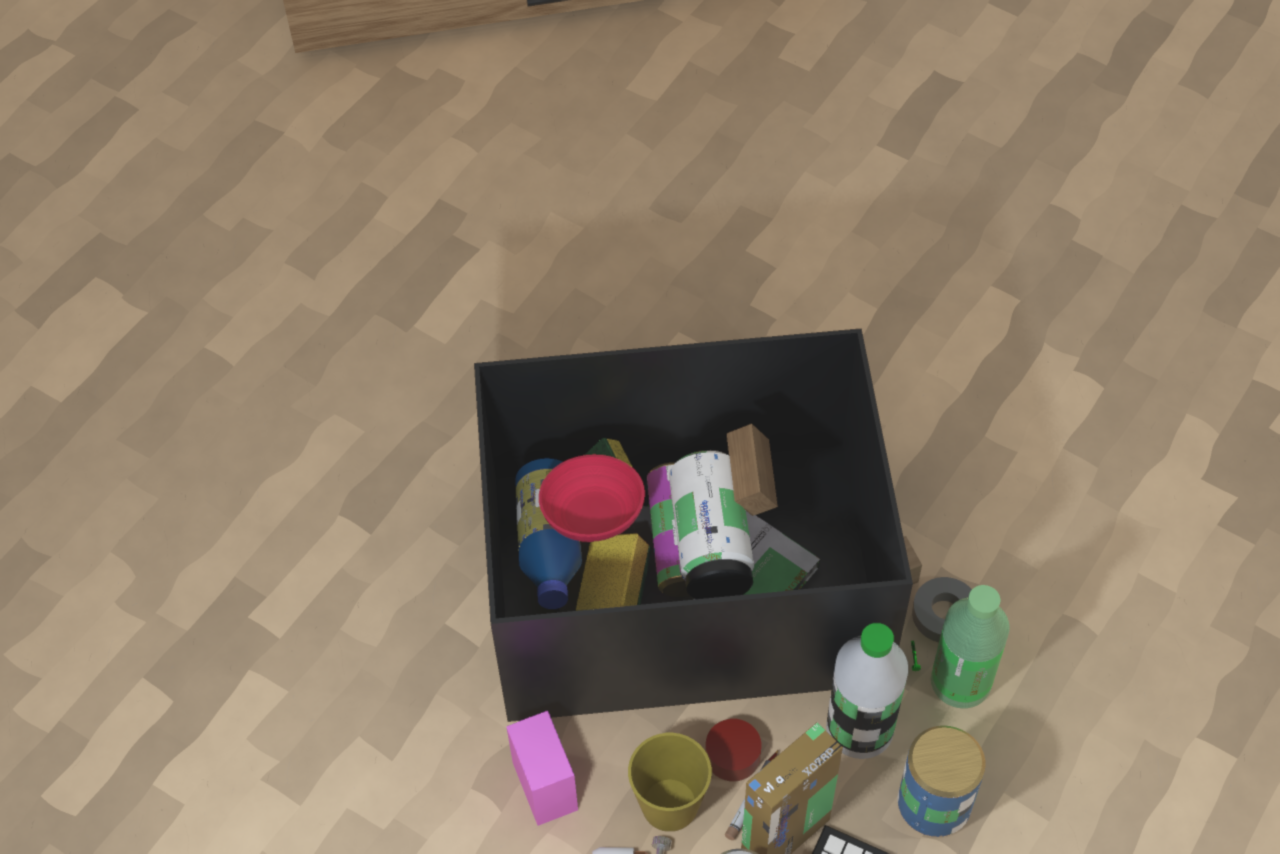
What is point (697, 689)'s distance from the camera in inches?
77.15

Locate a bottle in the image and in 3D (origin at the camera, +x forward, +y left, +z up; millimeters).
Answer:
[542, 540], at (1935, 98, -115)

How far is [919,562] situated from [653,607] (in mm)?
365

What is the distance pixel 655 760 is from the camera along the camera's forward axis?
1905mm

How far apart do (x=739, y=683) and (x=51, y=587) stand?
752mm

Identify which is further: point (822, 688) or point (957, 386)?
point (957, 386)

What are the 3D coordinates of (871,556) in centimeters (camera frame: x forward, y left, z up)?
(201.5, -24.3, -13.6)

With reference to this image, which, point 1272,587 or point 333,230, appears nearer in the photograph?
point 1272,587

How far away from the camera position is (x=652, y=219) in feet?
7.680

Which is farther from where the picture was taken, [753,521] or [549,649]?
[753,521]

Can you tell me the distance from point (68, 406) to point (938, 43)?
3.885ft

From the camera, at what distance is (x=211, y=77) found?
2481 millimetres

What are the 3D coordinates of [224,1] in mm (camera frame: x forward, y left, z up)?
(2556, 554, 567)

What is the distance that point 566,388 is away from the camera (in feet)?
6.577

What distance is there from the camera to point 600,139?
2413mm

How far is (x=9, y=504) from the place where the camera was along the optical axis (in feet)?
6.996

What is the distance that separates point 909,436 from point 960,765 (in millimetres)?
458

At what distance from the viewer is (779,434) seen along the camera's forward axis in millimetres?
2121
